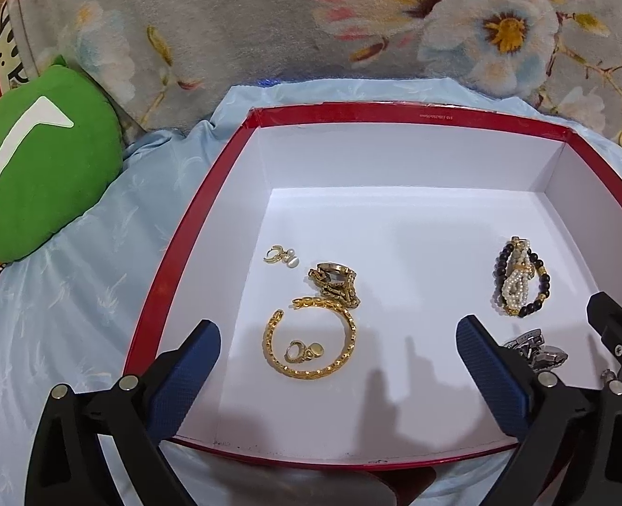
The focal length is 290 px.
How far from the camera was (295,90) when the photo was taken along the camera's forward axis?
31.5 cm

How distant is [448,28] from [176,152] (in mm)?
387

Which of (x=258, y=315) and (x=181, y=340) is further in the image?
(x=258, y=315)

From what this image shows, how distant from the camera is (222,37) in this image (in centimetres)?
29.4

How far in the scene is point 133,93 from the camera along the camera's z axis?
34.6cm

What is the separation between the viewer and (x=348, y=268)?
212 millimetres

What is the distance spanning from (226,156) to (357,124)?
114mm

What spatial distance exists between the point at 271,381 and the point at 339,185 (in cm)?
18.9

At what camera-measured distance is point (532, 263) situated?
197 mm

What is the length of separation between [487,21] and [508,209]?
0.257 metres

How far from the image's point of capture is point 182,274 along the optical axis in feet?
0.449

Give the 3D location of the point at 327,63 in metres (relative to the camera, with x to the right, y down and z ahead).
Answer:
(0.017, -0.255, 0.332)

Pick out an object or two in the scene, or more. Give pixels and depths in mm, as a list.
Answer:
- silver watch (541,353): 139 mm

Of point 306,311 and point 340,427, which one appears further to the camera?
point 306,311

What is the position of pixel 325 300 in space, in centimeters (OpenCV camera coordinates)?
(1.0, 3.3, 20.2)

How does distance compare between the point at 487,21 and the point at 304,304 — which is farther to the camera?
the point at 487,21

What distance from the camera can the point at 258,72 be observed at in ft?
1.147

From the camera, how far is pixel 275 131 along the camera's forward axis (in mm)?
241
